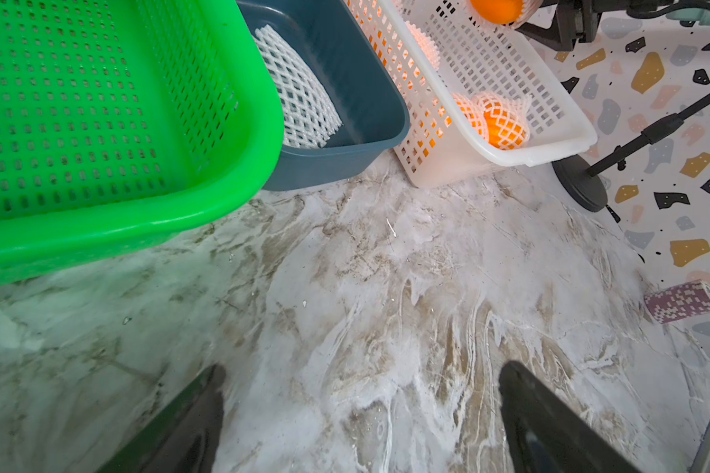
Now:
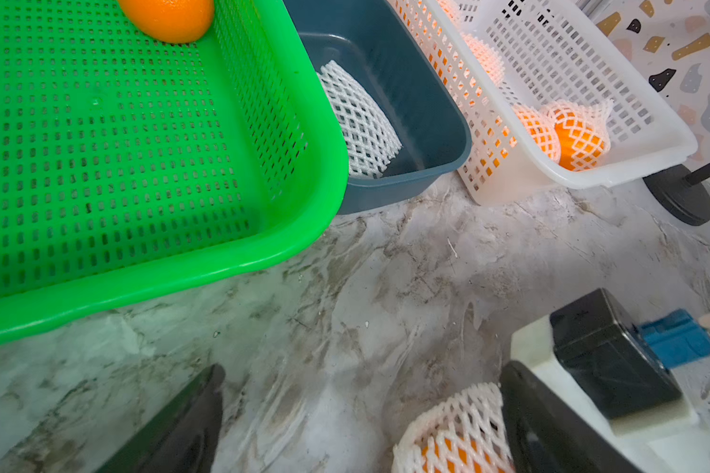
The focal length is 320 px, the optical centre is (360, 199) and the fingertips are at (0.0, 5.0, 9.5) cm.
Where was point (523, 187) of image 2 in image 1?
[456, 168]
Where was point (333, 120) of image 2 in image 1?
[268, 77]
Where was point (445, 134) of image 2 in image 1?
[384, 113]
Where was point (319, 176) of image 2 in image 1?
[251, 134]
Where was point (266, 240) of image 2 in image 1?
[186, 198]
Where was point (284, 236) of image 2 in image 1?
[209, 194]
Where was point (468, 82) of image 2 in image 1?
[406, 63]
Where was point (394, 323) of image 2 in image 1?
[333, 301]
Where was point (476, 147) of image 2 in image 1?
[413, 129]
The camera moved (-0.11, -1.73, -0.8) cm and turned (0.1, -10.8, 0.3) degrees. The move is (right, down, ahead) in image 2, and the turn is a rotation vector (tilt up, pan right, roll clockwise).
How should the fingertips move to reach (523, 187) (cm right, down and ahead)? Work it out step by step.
In image 1: (456, 168)
Lens distortion: small
Without the rotation = (456, 168) rotated by (-0.1, 10.8, -0.3) degrees = (526, 165)
Shift in y = 165 - 187 = -22 px
Pixels from centre = 165 - 199 = -34 px
Depth = (focal length * move down - pixels from centre * move ahead) / shift = (320 * (-1.73) - (-34) * (-0.8)) / (-22) = (-553.6 - 27.2) / (-22) = -580.8 / (-22) = 26.4 cm
Right of the camera = (x - centre x) * depth / focal length = (523 - 360) * 26.4 / 320 = 13.4 cm
Down from the camera = (y - centre y) * depth / focal length = (187 - 199) * 26.4 / 320 = -1.0 cm
From the fingertips = (right, down, depth) - fingertips = (13.4, -1.0, 26.4) - (0.0, 5.0, 9.5) = (13.4, -6.0, 16.9) cm
Between the fingers? no
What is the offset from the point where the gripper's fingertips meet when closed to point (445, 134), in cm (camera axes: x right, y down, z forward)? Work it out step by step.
In image 1: (384, 113)
Lens distortion: small, but non-square pixels can throw off triangulation
Depth ≈ 29.1 cm
Right of the camera ≈ 7.7 cm
Down from the camera ≈ -5.6 cm
From the fingertips = (right, down, depth) - fingertips = (7.7, -5.6, 29.1) - (0.0, 5.0, 9.5) = (7.7, -10.6, 19.6) cm
Between the fingers? no
